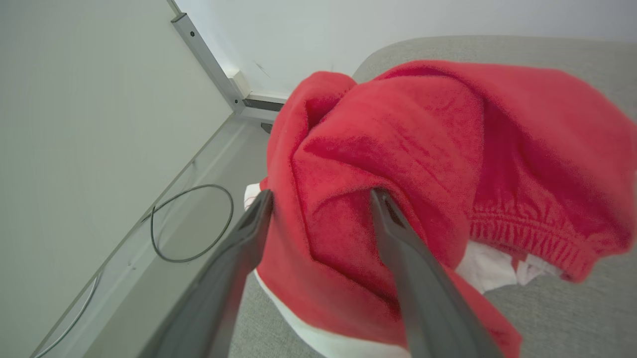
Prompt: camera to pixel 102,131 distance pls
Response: 0.531 metres

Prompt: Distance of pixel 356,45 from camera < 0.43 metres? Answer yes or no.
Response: no

